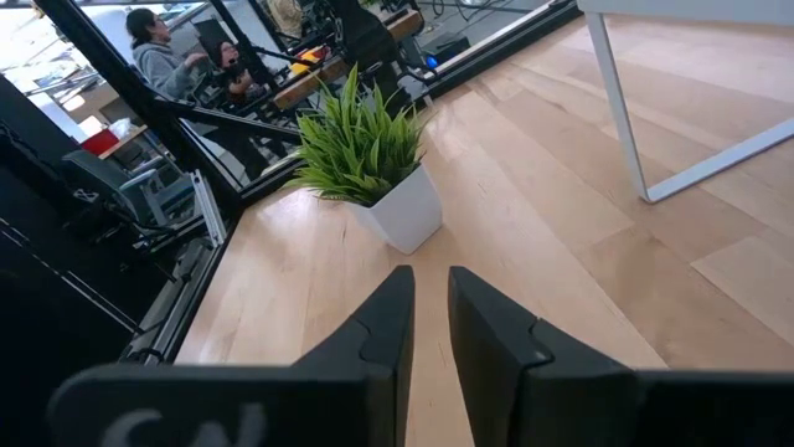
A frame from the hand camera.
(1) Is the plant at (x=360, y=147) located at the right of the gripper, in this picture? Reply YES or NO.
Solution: NO.
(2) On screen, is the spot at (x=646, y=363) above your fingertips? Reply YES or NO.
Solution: NO.
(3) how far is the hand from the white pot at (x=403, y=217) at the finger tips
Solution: 27.3 cm.
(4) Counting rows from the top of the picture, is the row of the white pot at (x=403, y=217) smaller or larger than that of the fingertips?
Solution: Smaller.
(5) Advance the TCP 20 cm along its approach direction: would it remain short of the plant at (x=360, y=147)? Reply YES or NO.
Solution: YES.
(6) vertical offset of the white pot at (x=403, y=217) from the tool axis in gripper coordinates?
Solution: 7.1 cm down.
